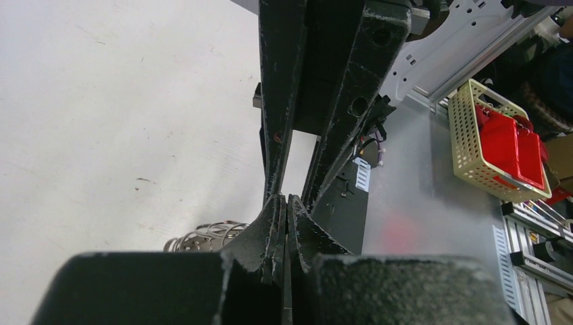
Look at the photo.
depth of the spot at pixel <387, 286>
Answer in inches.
1.2

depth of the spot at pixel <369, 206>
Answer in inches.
21.8

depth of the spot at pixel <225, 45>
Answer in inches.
23.6

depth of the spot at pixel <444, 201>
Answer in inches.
25.5

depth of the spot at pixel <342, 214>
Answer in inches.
20.3

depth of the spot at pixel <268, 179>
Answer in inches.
6.4

